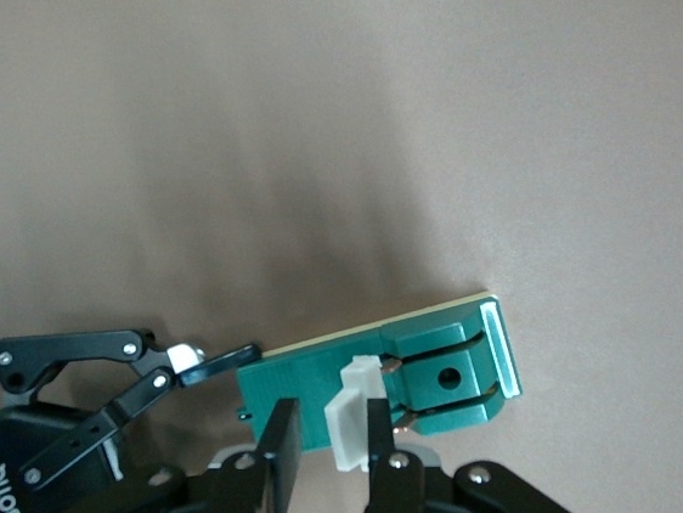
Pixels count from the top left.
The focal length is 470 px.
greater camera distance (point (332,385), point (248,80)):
Point (248,80)
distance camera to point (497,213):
22.0 centimetres
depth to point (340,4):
22.6 centimetres
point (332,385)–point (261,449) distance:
7.7 centimetres
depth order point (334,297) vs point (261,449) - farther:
Point (334,297)
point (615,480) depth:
21.7 centimetres
